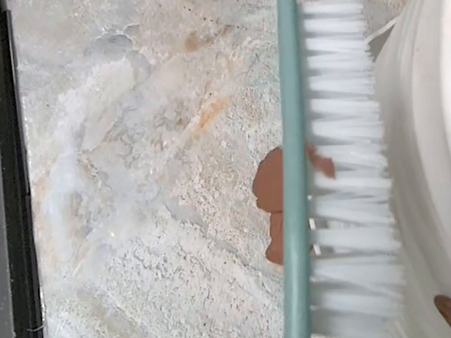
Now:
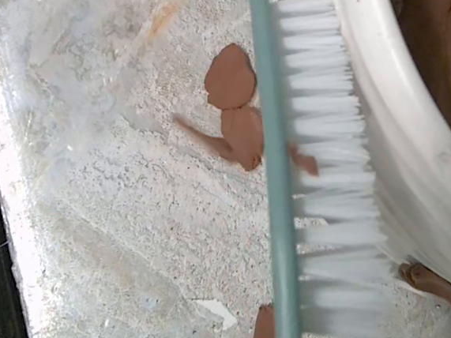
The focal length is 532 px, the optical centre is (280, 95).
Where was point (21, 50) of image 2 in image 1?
[76, 135]
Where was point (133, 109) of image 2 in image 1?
[175, 200]
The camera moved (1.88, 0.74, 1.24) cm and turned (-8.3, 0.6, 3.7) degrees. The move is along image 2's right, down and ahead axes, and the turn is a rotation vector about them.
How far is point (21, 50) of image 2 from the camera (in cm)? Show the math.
Match in image 1: (76, 135)
Lens distortion: small
With the camera's turn undone = (76, 135) rotated by (8.3, -0.6, -3.7) degrees = (71, 71)
Disparity in x = 71 − 21 = 50 px
Pixels from centre = 71 − 280 = -209 px
Depth = (focal length × move right − pixels from centre × move ahead) ÷ disparity = (532 × 1.88 − (-209) × 1.24) ÷ 50 = (1000.16 − (-259.16)) ÷ 50 = 1259.32 ÷ 50 = 25.2 cm
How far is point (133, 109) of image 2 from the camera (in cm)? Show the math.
Match in image 1: (175, 200)
Lens distortion: small, but non-square pixels can throw off triangulation
Depth ≈ 26.3 cm
